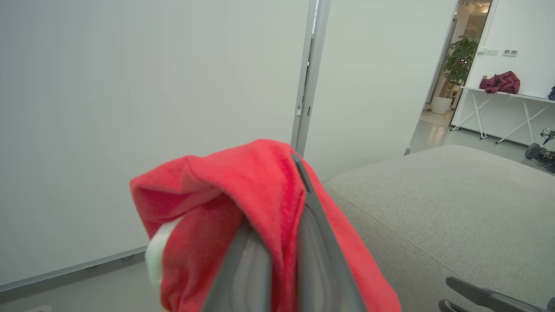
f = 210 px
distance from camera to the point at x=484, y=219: 46.4 centimeters
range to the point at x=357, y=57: 85.2 centimeters
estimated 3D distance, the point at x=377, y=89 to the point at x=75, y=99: 108.7 centimeters
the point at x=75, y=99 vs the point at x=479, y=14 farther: the point at x=479, y=14
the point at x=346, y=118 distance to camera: 95.2 centimeters
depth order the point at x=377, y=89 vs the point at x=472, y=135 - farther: the point at x=472, y=135
